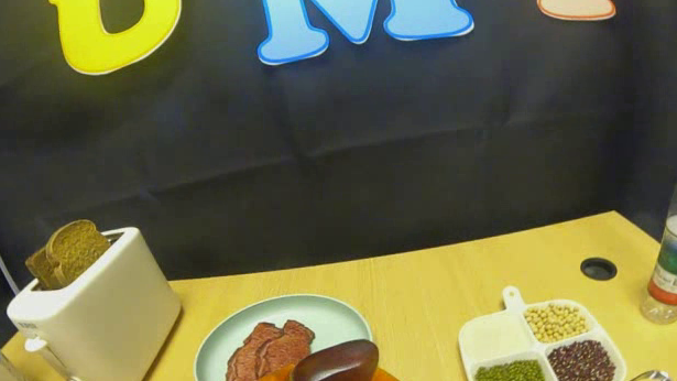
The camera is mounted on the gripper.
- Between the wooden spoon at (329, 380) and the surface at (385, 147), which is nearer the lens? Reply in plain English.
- The wooden spoon at (329, 380), by the look of it.
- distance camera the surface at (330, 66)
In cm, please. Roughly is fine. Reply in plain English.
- It's 52 centimetres away.
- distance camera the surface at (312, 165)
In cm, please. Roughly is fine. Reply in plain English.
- 57 centimetres.
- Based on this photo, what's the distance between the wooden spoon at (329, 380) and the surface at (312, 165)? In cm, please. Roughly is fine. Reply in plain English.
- Looks like 50 centimetres.
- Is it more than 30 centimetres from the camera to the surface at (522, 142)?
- Yep.
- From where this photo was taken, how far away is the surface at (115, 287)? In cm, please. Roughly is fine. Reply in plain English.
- 35 centimetres or so.
